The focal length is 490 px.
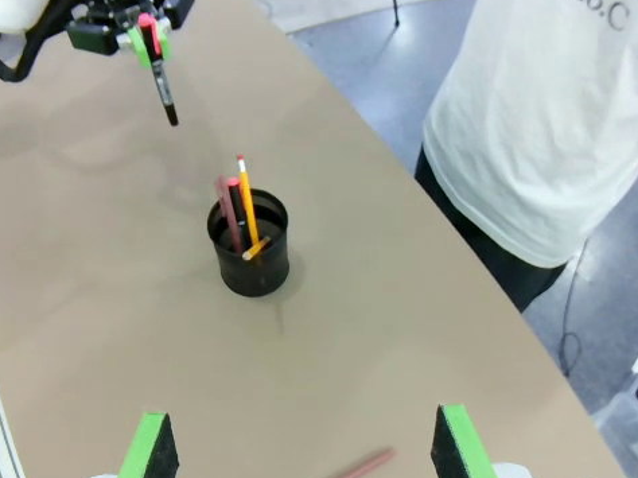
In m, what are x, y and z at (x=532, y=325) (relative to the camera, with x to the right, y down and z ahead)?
(0.738, 0.284, 1.562)

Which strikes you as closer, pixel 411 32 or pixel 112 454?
pixel 112 454

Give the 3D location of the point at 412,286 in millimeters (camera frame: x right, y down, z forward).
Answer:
(111, 55, 570)

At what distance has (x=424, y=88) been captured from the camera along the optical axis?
2.167 m

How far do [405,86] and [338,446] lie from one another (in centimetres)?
196.1

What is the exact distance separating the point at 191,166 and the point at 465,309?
1.319ft

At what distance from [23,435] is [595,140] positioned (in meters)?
0.769

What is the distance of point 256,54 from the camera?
2.577 feet

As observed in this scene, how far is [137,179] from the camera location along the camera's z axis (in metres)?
0.639

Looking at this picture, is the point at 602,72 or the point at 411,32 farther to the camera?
the point at 411,32

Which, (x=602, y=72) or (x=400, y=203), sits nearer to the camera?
(x=602, y=72)

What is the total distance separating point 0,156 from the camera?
663 millimetres

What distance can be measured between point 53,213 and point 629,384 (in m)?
1.625

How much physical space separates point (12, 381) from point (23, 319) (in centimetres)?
8.1

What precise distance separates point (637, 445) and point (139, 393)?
1.531 m

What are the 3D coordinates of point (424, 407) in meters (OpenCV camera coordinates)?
(0.115, 0.178, 0.495)

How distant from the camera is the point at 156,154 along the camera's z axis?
26.08 inches

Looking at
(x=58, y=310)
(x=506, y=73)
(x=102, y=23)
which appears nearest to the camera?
(x=102, y=23)

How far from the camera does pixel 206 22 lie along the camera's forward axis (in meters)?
0.840

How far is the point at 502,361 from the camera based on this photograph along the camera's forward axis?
0.524 m

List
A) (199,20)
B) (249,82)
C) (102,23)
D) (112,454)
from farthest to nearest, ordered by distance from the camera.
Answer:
(199,20), (249,82), (112,454), (102,23)

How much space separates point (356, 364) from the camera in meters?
0.518

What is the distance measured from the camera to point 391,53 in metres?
2.295
